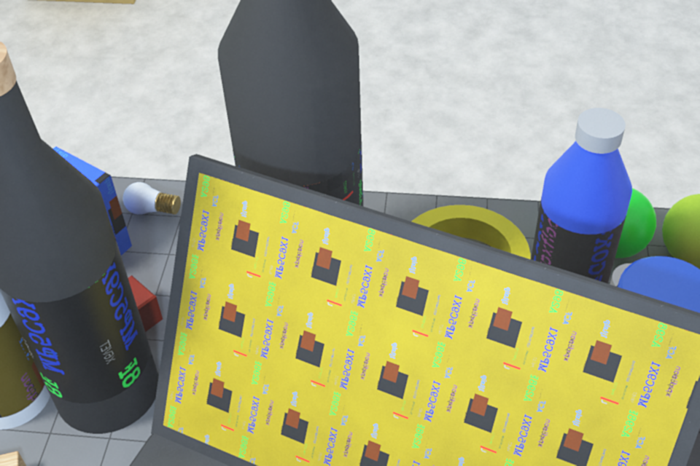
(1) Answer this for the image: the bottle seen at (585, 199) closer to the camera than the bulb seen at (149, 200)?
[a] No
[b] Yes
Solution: [b] Yes
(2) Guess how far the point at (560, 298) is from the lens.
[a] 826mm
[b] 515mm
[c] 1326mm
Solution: [b] 515mm
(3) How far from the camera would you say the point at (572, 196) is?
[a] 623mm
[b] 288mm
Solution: [a] 623mm
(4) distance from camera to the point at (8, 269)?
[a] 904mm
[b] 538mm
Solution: [b] 538mm
